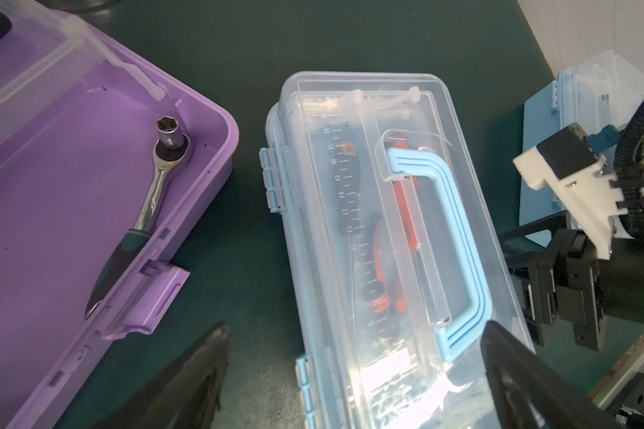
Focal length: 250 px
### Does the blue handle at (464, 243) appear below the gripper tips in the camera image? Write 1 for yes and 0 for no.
0

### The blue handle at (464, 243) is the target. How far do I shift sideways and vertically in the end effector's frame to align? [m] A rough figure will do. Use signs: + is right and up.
0.08, -0.03

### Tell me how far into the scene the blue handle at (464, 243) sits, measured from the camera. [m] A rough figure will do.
0.20

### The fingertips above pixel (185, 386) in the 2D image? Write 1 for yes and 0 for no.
1

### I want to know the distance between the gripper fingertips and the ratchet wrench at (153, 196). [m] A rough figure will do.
0.22

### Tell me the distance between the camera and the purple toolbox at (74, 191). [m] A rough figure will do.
0.21

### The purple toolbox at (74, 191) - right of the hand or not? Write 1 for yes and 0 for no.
0

